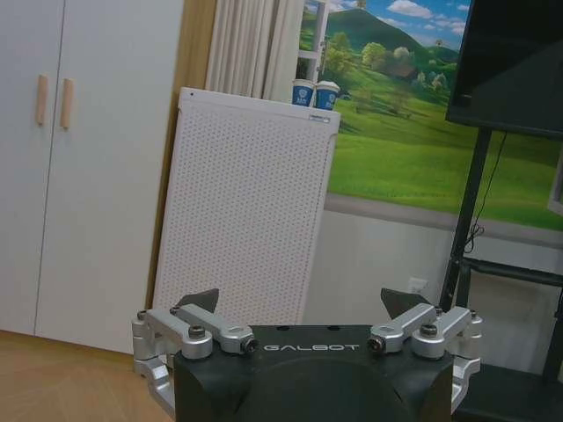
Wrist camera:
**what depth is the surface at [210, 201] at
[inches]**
47.9 inches

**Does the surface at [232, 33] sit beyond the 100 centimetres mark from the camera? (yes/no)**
yes

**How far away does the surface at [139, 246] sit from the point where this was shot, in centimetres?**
123.3 centimetres

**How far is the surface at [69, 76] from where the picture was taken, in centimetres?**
117.5 centimetres

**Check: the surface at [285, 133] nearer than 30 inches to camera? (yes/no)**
no

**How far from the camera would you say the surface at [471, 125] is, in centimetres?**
137.9 centimetres

